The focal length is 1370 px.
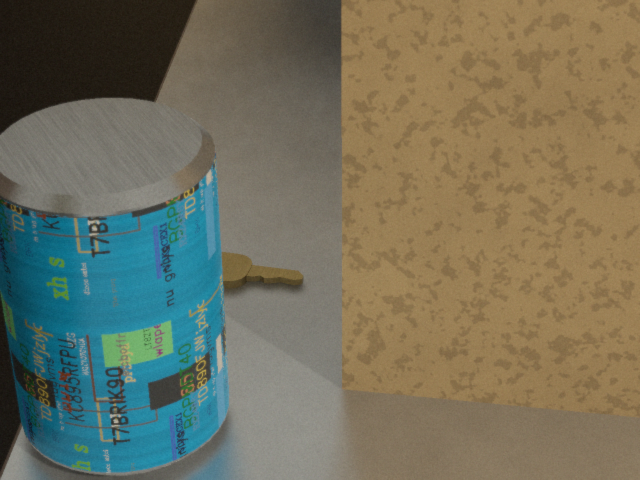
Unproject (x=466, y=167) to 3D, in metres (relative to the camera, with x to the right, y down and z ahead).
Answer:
(0.048, -0.024, 0.447)

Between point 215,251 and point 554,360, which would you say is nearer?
point 215,251

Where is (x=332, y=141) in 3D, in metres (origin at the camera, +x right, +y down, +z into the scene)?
(0.006, -0.048, 0.670)

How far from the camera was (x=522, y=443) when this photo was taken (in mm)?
477

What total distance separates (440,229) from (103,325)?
0.385ft

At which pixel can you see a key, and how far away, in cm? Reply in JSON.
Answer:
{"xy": [246, 271], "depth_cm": 56.5}

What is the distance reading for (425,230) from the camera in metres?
0.463

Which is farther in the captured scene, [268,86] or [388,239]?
[268,86]

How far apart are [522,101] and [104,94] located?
2371mm

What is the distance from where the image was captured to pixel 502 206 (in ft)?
1.486

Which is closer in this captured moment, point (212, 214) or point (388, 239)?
point (212, 214)

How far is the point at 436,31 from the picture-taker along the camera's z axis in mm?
424

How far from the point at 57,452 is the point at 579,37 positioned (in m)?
0.219

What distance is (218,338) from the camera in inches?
18.22

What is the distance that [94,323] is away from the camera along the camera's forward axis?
427 millimetres

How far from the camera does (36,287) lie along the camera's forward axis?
42.5 cm

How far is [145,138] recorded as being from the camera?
0.437 m

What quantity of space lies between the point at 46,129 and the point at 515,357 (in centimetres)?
18.0
